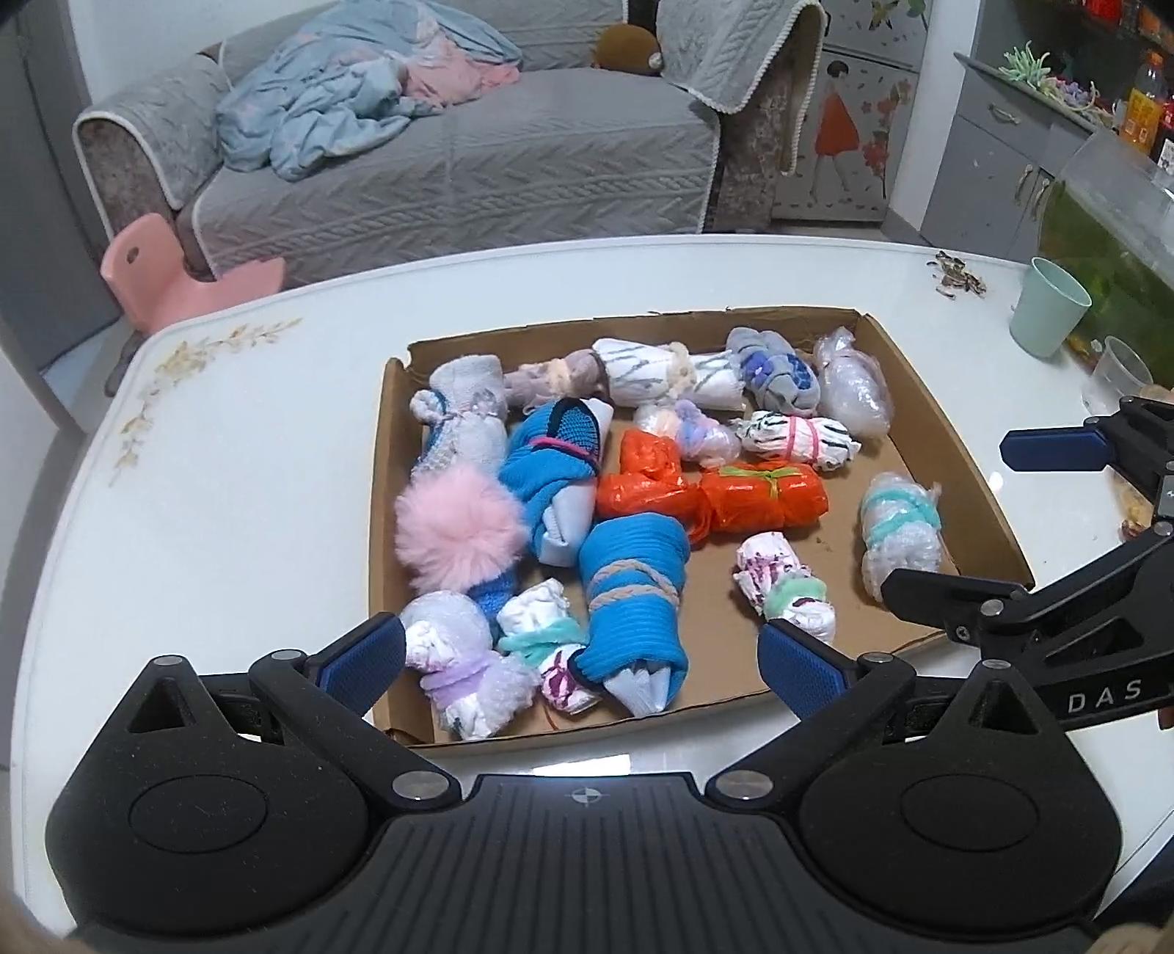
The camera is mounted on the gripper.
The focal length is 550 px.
* **Euclidean the fluffy pink pompom at column 458, row 525–the shallow cardboard box at column 719, row 627 (millimetres):** 129
* **the fluffy pink pompom physical width (millimetres):** 58
